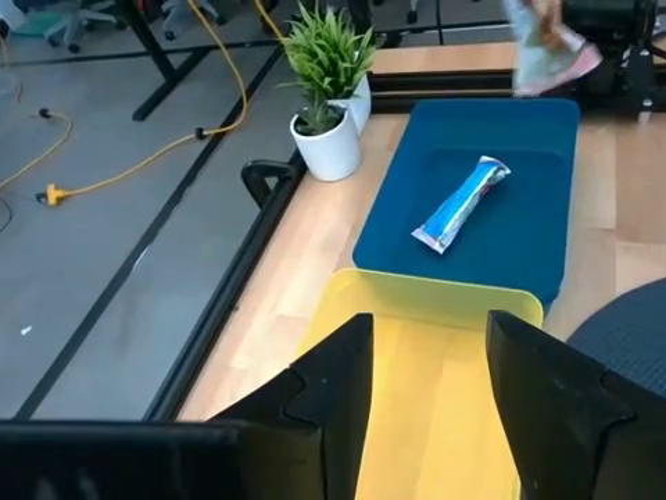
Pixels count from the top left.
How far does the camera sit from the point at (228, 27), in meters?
~3.437 m

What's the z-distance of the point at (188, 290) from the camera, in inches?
~70.3 in

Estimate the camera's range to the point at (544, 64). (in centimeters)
~48.4 cm

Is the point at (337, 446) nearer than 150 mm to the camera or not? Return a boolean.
True

